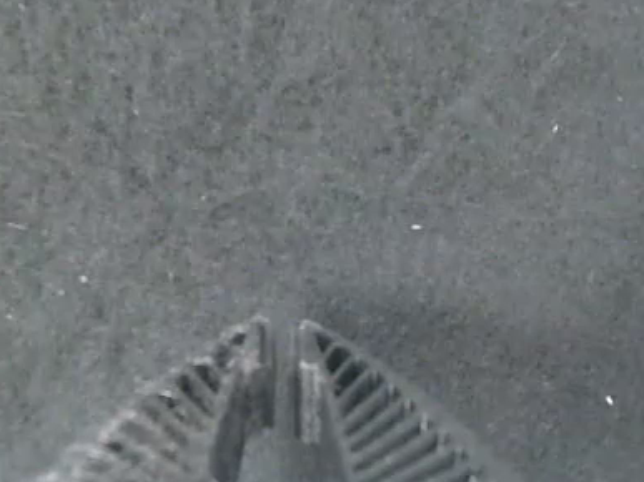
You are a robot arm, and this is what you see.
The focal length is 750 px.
What's the z-distance of point (411, 223) from the camera?
=> roughly 13.7 cm
What is the depth value of point (59, 331)?
=> roughly 13.5 cm
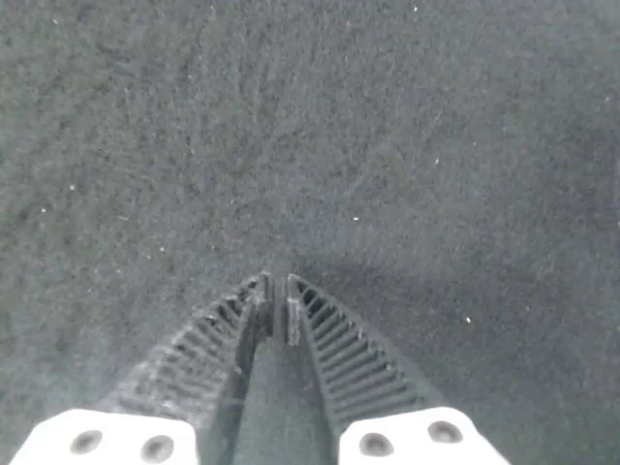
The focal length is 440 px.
What's the z-distance of point (233, 235) from the camera?
=> roughly 13.6 cm
What is the depth value of point (554, 418)?
=> roughly 13.2 cm
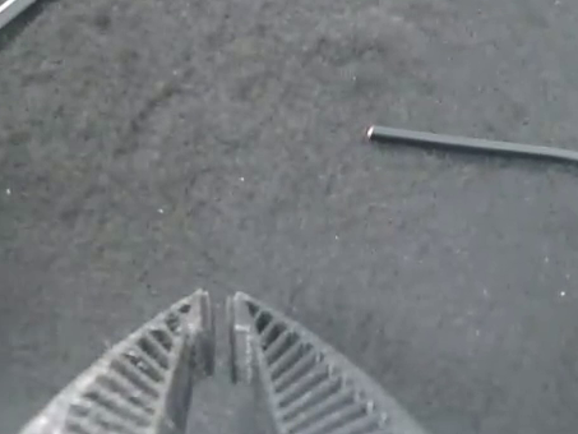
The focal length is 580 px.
What's the z-distance of point (443, 397) from the camera?
=> roughly 15.1 cm
What is the depth value of point (129, 425)?
=> roughly 8.9 cm
